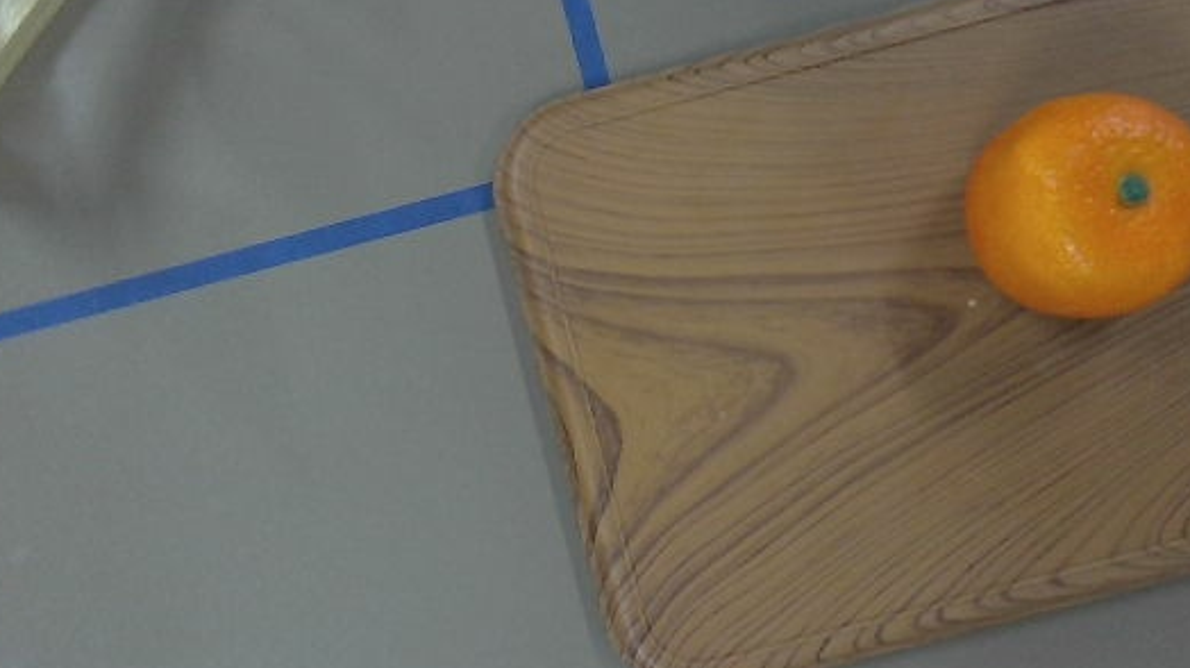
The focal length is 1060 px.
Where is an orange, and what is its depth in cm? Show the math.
Pixel: (1093, 203)
Opposite edges: (1092, 94), (1092, 316)
Size in pixels = 316 - 94 = 222 px
Actual size ≈ 7.0 cm
Depth = focal length · actual size / size in pixels = 1060 · 7.0 / 222 = 33.4 cm
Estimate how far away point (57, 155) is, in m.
0.402
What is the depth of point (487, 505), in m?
0.382
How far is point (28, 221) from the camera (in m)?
0.400
